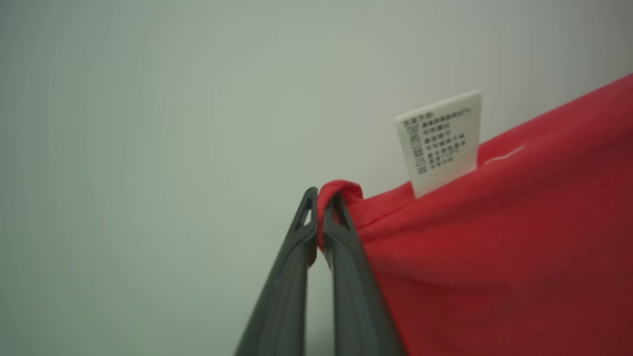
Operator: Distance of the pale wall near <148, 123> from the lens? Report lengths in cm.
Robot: 35.5 cm
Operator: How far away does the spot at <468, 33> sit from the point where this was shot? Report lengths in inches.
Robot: 15.1 in
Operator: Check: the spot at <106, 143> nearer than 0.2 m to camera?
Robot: Nope
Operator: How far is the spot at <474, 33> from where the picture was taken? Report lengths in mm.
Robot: 385 mm
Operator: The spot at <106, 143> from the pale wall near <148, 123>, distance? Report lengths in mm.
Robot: 71 mm
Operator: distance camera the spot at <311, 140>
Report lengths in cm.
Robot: 38.8 cm
